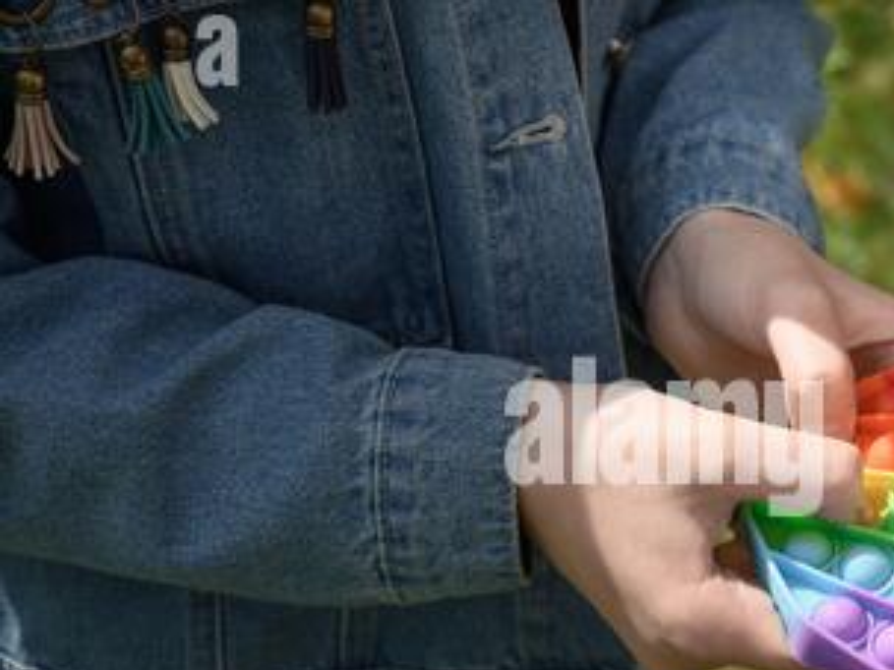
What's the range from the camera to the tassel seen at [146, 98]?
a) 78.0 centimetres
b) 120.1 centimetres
a
